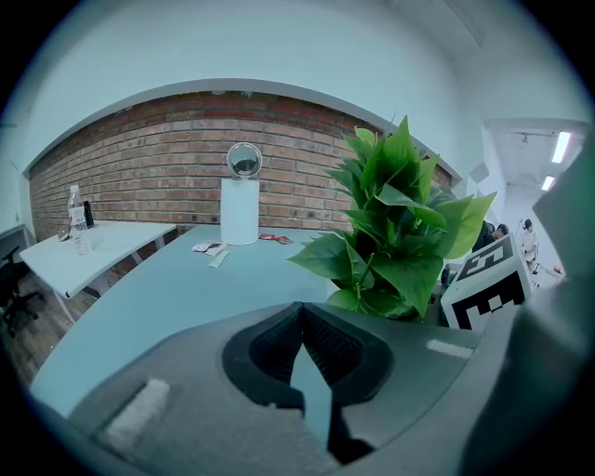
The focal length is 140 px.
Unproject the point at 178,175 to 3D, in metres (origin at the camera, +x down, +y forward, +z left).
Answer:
(-0.294, 0.524, 0.576)

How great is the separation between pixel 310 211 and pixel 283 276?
480mm

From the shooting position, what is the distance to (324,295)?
10.68 inches

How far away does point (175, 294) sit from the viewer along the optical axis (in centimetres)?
20.0

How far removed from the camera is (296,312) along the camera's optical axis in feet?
0.304

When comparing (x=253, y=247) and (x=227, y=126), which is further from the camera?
(x=227, y=126)

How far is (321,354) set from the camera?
81 millimetres

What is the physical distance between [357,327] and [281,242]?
1.519 feet

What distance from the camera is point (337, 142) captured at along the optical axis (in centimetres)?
64.5

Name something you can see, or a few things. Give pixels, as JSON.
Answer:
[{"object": "plant", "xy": [396, 224]}]

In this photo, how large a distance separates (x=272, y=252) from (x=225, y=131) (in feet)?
1.977

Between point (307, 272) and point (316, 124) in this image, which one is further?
point (316, 124)

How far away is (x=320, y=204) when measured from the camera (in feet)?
2.388

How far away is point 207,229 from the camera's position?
21.91 inches

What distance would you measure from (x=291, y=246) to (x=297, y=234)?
15.1 cm

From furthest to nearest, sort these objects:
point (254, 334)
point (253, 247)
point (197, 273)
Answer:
point (253, 247) → point (197, 273) → point (254, 334)

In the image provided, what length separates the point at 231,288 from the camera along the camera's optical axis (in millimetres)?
252

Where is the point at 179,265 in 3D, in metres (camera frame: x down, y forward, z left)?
(0.073, 0.283, 0.293)
